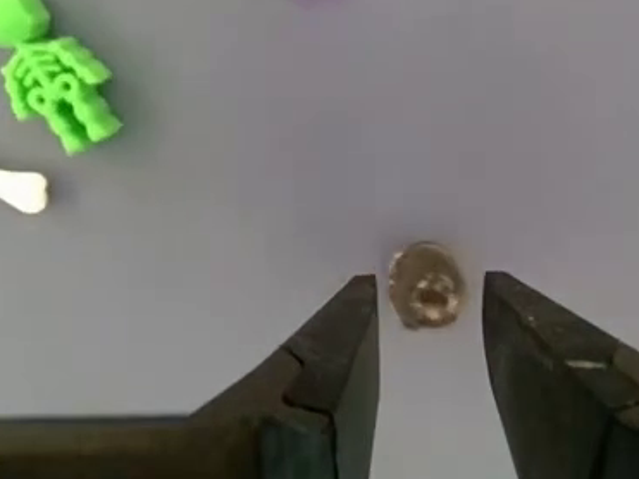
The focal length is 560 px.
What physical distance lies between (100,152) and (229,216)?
32 millimetres

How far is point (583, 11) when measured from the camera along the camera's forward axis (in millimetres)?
112

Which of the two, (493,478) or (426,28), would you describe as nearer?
(426,28)

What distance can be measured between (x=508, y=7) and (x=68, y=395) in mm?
145

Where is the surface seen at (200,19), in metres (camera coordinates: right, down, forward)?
(-0.025, -0.046, 0.118)

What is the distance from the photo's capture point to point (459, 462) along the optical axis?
15.7 centimetres

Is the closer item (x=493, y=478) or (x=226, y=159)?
(x=226, y=159)

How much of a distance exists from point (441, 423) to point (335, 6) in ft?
0.361

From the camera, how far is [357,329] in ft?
0.262

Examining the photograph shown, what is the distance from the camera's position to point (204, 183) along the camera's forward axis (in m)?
0.131

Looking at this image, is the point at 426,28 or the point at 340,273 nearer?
the point at 426,28

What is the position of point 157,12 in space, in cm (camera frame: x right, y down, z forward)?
(-3.4, -4.7, 11.8)

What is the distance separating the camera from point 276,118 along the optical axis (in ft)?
0.409

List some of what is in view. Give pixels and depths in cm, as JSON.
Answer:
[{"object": "small dark skull trinket", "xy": [426, 283], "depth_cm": 12.9}, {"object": "green skeleton", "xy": [43, 68], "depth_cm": 11.4}]

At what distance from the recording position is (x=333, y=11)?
0.379 ft

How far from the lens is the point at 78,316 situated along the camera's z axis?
0.478 ft

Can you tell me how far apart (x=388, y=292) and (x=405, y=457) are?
52 mm

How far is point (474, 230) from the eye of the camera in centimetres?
13.1
